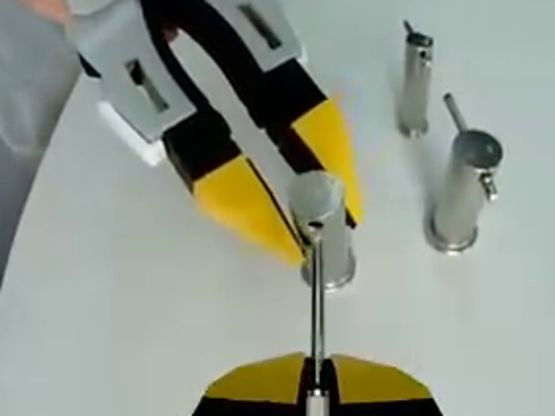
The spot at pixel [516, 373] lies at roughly 15.0 centimetres from the camera.
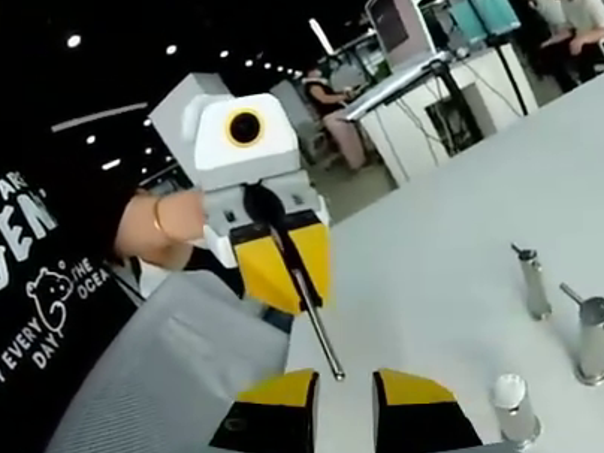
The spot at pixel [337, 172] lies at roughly 465.0 centimetres from the camera.
